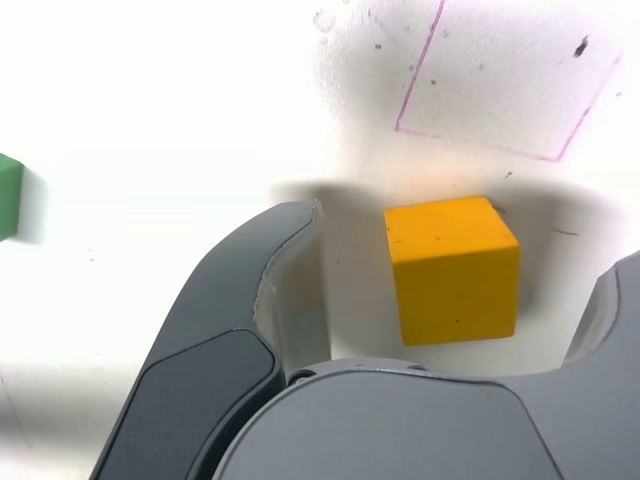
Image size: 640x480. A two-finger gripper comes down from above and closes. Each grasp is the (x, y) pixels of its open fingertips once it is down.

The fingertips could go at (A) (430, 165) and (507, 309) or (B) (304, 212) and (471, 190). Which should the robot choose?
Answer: A

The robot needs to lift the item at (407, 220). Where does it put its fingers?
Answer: [[362, 263], [523, 244]]

